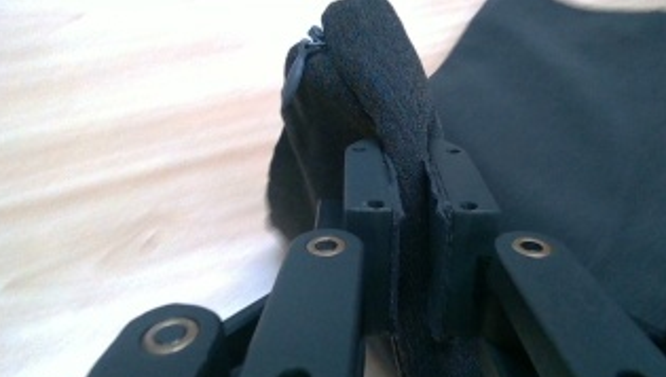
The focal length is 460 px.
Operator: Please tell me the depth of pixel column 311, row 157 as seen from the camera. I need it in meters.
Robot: 0.134 meters.
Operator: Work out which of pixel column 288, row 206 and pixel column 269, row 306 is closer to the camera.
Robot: Pixel column 269, row 306.
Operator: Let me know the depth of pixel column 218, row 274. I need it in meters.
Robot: 0.219 meters.
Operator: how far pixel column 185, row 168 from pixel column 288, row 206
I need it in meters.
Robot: 0.077 meters.
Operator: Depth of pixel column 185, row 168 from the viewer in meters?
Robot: 0.246 meters.
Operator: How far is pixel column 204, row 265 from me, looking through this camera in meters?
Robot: 0.221 meters.
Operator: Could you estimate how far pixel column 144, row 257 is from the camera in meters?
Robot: 0.222 meters.
